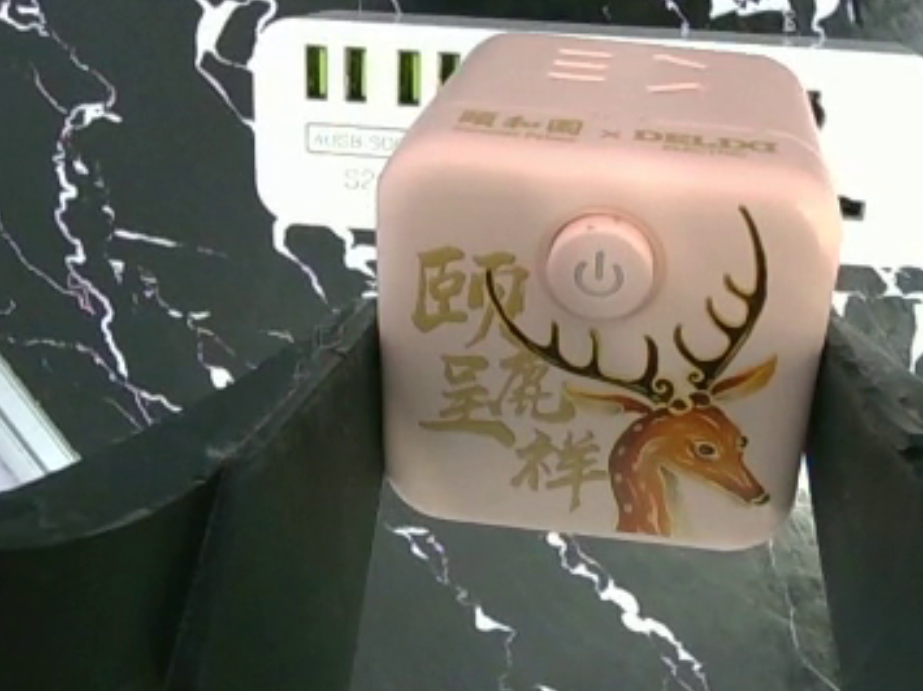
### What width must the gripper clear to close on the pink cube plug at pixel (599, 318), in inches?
About 2.2 in.

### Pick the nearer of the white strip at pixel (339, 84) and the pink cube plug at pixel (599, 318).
The pink cube plug.

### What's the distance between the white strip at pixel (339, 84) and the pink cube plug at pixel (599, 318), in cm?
About 13.3 cm.

